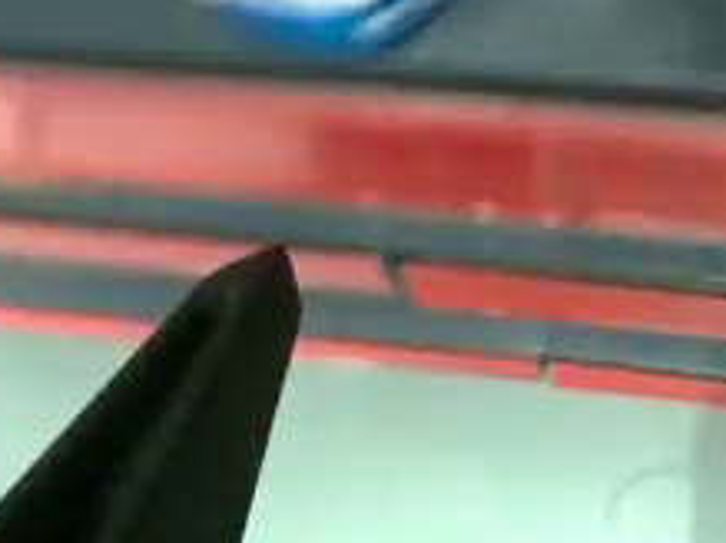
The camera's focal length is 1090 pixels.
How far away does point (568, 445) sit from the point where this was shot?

1105 mm

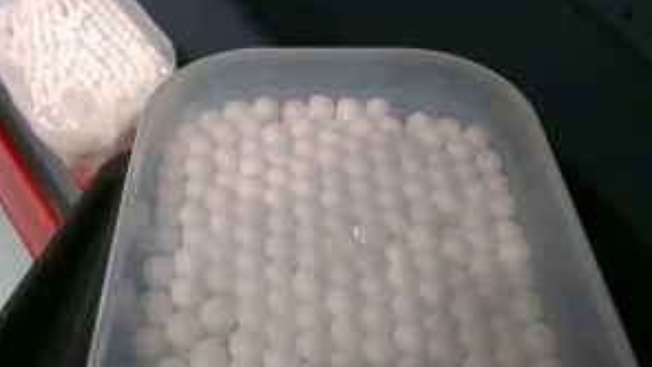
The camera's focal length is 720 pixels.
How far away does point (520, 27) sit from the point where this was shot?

403 mm

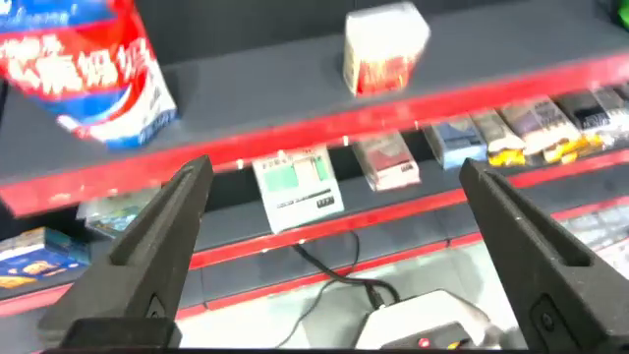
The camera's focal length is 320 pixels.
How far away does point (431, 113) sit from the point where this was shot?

418 mm

